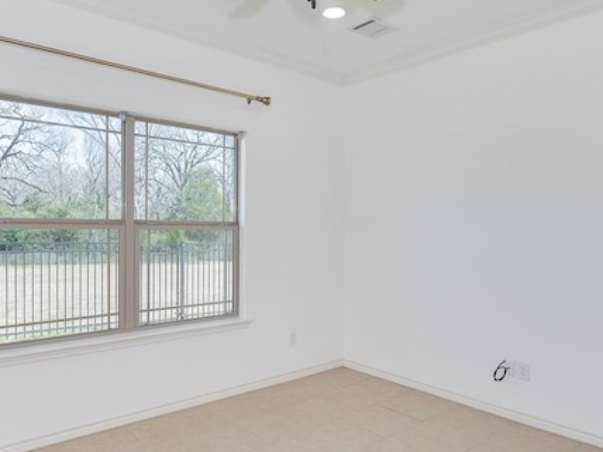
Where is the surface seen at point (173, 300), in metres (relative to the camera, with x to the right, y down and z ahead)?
(-0.93, 0.54, 3.49)

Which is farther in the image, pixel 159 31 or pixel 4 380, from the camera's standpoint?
pixel 159 31

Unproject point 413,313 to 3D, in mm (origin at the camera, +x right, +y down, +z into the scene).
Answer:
(906, 711, 3970)

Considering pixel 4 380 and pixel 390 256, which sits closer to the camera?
pixel 4 380

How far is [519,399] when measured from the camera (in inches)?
131

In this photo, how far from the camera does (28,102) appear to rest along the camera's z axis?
2.81 metres

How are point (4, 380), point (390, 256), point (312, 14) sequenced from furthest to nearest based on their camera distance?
point (390, 256) > point (312, 14) > point (4, 380)

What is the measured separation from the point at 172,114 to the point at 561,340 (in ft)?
9.73

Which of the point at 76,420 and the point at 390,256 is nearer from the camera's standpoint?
the point at 76,420

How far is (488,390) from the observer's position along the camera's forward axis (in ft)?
11.5

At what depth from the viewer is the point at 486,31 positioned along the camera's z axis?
3.47 metres

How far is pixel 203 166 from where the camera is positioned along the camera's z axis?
3657 mm

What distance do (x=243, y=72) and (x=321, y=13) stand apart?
2.79 ft

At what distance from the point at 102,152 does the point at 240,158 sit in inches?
42.9

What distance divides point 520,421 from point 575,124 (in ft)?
6.47

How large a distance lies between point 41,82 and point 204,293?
5.89 ft

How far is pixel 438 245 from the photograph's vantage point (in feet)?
12.5

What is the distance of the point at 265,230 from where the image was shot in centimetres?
394

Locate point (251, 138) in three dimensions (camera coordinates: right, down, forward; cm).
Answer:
(-40, -69, 385)

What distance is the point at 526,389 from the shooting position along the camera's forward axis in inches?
130

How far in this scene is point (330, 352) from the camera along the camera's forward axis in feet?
14.7

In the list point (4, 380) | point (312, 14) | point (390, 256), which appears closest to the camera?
point (4, 380)

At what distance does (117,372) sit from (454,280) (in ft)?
8.15
